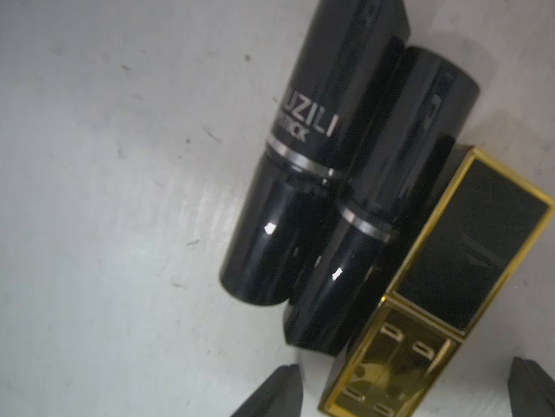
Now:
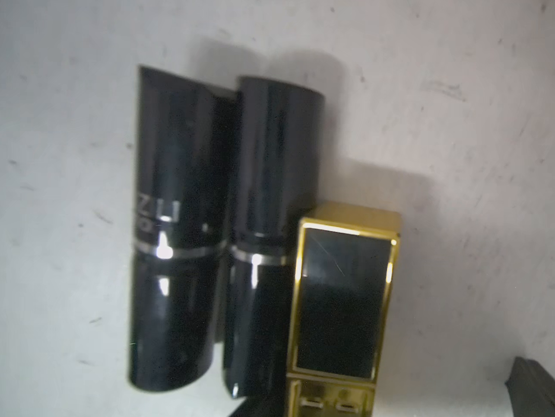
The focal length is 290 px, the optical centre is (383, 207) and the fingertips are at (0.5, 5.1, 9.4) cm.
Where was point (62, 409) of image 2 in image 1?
[151, 330]
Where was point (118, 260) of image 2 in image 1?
[223, 180]
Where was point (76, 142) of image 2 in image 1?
[193, 51]
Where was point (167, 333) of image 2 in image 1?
[269, 245]
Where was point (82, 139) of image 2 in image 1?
[199, 47]
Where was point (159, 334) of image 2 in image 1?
[262, 243]
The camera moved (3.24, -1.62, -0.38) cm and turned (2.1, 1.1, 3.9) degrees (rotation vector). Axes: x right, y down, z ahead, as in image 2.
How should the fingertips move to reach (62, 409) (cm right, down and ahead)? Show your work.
In image 1: (151, 330)
Lens distortion: small
With the camera's turn undone = (151, 330) rotated by (-2.1, -1.1, -3.9) degrees = (147, 361)
Disparity in x = 147 − 62 = 85 px
Pixels from centre = 147 − 383 = -236 px
Depth = (focal length × move right − pixels from centre × move ahead) / disparity = (290 × 3.24 − (-236) × (-0.38)) / 85 = (939.6 − 89.68) / 85 = 849.92 / 85 = 10.0 cm
Right of the camera ≈ -11.2 cm
Down from the camera ≈ 6.5 cm
Offset = (right, down, depth) − fingertips = (-11.2, 6.5, 10.0) − (0.5, 5.1, 9.4) = (-11.7, 1.4, 0.6) cm
Would closing now pinch that exact spot? no
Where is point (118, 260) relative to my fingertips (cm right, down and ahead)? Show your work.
In image 1: (223, 180)
Lens distortion: small
With the camera's turn undone = (223, 180) rotated by (-2.1, -1.1, -3.9) degrees = (215, 202)
Disparity in x = 215 − 118 = 97 px
Pixels from centre = 215 − 383 = -168 px
Depth = (focal length × move right − pixels from centre × move ahead) / disparity = (290 × 3.24 − (-168) × (-0.38)) / 97 = (939.6 − 63.84) / 97 = 875.76 / 97 = 9.0 cm
Right of the camera ≈ -8.3 cm
Down from the camera ≈ 1.5 cm
Offset = (right, down, depth) − fingertips = (-8.3, 1.5, 9.0) − (0.5, 5.1, 9.4) = (-8.8, -3.6, -0.4) cm
Would closing now pinch that exact spot? no
